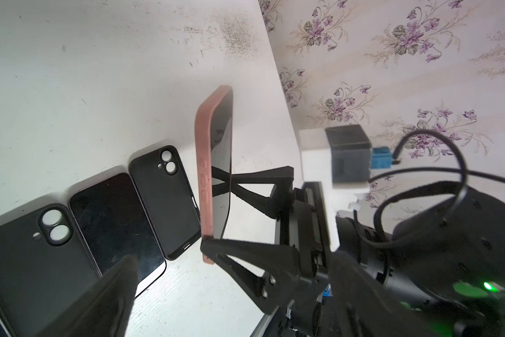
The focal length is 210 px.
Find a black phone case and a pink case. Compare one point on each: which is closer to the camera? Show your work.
Black phone case: pixel (165, 190), depth: about 32.2 cm
Pink case: pixel (205, 111), depth: about 14.4 cm
Comparison: 14.4 < 32.2
Answer: pink case
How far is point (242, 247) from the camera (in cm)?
16.8
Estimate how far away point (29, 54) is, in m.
0.239
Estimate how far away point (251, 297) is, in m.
0.180
